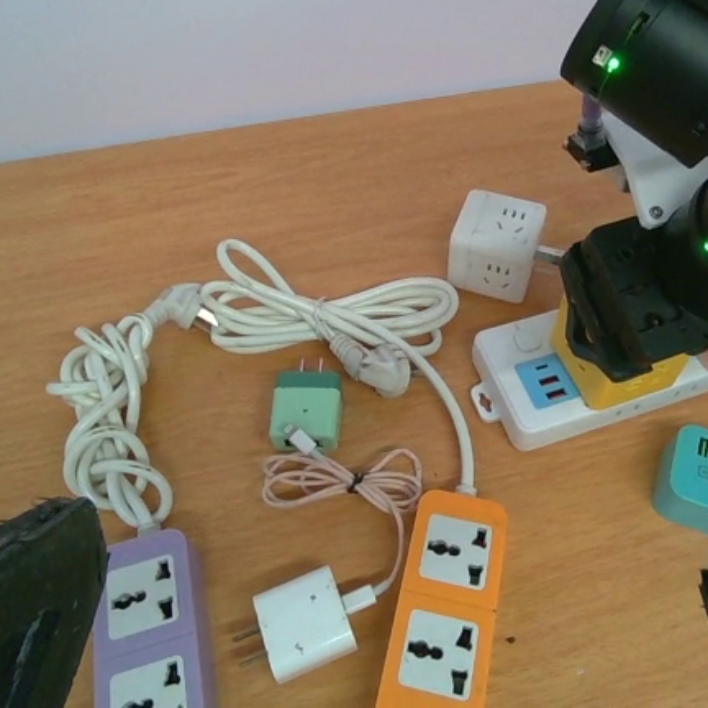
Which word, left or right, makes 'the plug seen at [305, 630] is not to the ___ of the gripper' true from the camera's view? Right
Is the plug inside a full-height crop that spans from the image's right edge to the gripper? No
